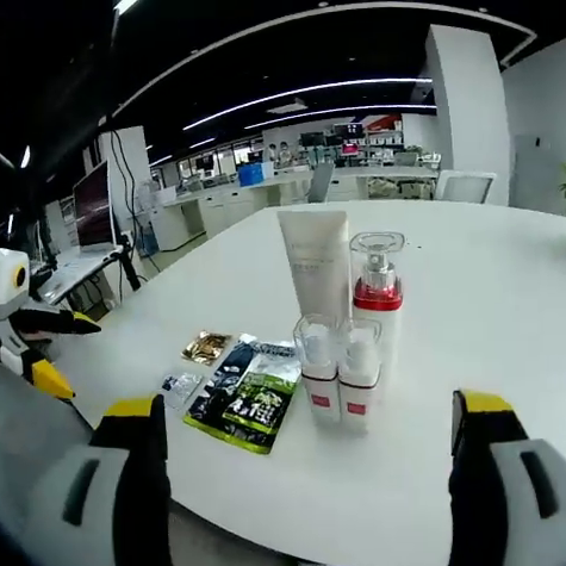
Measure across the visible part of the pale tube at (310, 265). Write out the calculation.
Real size: about 4.8 cm
Edge pixels: (290, 267), (348, 264)
Size in pixels = sqrt((348 - 290)^2 + (267 - 264)^2) = 58 px
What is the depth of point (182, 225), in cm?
349.8
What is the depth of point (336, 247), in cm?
18.1
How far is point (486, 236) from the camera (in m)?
0.56
